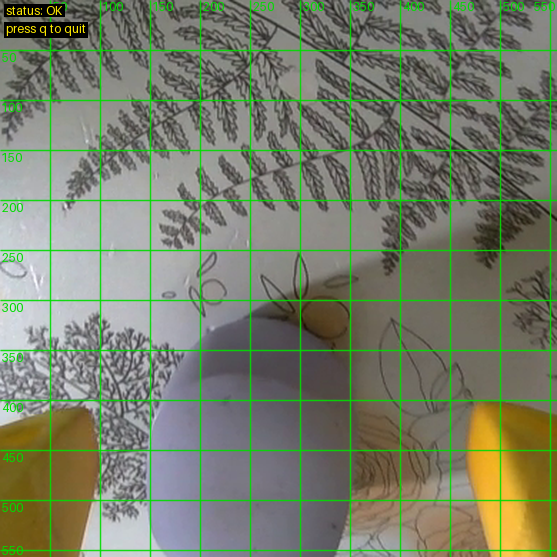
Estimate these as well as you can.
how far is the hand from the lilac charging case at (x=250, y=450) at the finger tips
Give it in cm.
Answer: Approximately 1.2 cm.
